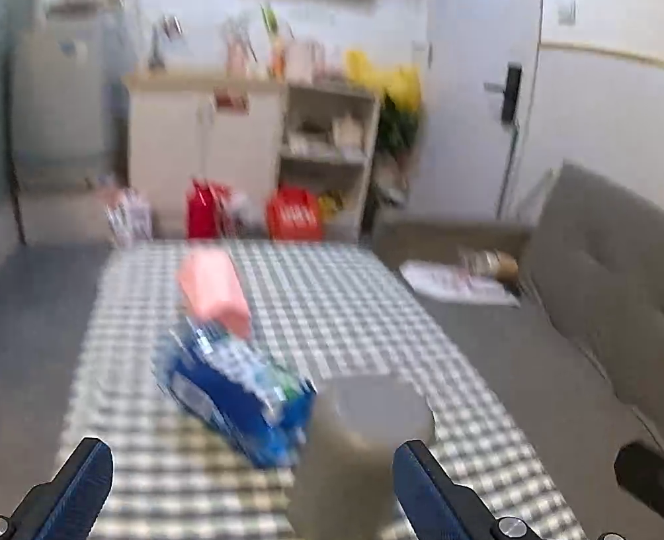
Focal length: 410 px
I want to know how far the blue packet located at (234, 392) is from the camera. approximately 0.24 meters
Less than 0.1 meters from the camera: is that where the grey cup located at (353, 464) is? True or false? false
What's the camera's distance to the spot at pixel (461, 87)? approximately 1.81 meters
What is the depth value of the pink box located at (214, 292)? approximately 0.37 meters
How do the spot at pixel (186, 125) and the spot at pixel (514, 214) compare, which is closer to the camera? the spot at pixel (514, 214)
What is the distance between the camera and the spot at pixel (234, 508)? approximately 0.23 meters
